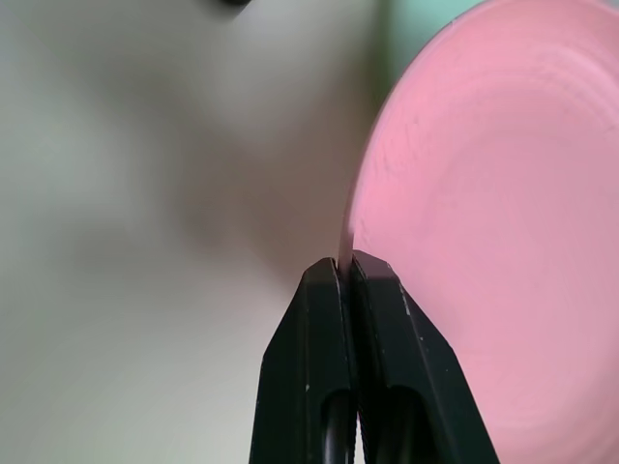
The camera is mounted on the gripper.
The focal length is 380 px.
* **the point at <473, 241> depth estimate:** 13.0 centimeters.
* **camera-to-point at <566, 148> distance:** 15.0 centimeters.
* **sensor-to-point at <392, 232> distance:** 11.7 centimeters.
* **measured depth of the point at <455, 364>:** 6.4 centimeters.
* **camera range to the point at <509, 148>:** 13.9 centimeters.
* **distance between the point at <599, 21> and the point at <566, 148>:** 4.6 centimeters.
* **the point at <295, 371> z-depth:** 6.2 centimeters.
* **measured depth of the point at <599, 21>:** 13.9 centimeters.
